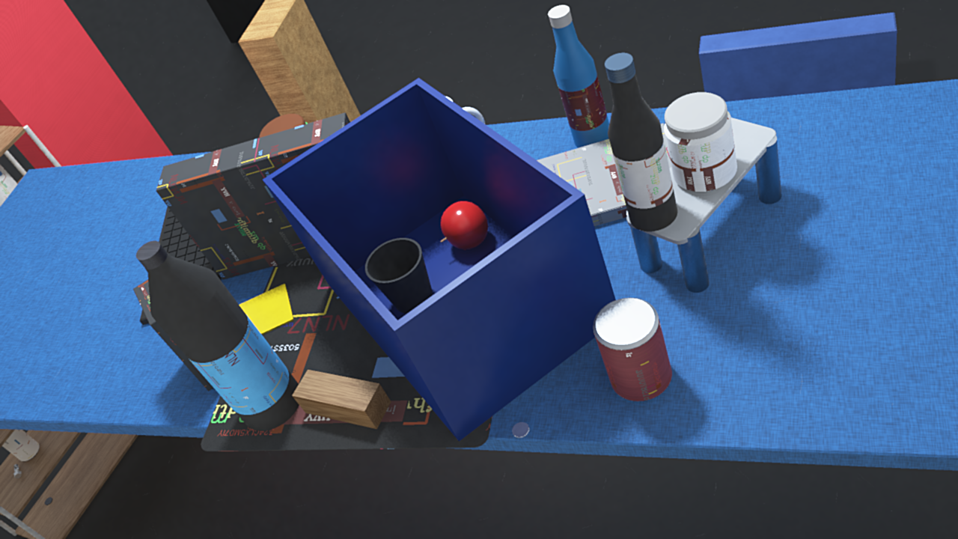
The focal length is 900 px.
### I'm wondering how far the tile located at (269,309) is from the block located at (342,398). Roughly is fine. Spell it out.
one foot

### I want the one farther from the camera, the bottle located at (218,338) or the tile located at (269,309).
the tile

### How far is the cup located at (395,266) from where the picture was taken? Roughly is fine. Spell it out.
four feet

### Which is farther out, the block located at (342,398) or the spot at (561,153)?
the spot at (561,153)

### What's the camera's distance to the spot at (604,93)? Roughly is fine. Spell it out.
nine feet

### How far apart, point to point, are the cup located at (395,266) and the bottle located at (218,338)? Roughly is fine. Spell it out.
one foot

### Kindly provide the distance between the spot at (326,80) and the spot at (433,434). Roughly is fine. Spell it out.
six feet

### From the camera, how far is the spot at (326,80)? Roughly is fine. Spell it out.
nine feet

